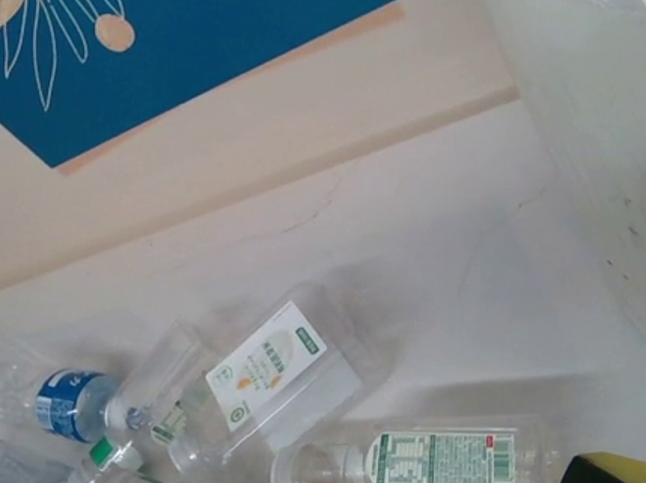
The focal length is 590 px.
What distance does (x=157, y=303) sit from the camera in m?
0.601

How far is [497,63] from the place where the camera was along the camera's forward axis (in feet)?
1.655

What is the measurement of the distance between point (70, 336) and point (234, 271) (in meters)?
0.232

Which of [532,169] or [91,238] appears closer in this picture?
[532,169]

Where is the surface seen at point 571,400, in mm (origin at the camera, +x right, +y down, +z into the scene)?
(140, 91, 348)

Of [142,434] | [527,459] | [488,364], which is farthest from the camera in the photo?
[142,434]

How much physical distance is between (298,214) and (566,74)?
1.297 feet

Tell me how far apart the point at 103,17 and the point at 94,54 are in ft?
0.137

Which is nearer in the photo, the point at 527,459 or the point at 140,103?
the point at 527,459

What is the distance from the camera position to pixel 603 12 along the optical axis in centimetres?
15.8

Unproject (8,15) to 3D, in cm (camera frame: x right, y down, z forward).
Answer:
(-27.5, -19.8, 49.6)

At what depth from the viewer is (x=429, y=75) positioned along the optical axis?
517mm

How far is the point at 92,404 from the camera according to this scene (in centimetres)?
49.2

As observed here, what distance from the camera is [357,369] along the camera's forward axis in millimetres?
417

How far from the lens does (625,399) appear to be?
13.19 inches

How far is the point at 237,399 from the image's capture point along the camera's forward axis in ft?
1.317

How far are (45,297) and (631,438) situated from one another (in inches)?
26.27

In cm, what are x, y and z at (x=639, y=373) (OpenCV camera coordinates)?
(17.3, 7.3, 34.0)

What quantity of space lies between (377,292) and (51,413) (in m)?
0.299

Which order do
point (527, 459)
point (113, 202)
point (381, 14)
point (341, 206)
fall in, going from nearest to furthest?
point (527, 459) → point (381, 14) → point (341, 206) → point (113, 202)

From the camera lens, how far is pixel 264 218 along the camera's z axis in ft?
1.962

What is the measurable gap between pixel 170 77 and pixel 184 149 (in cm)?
8.7
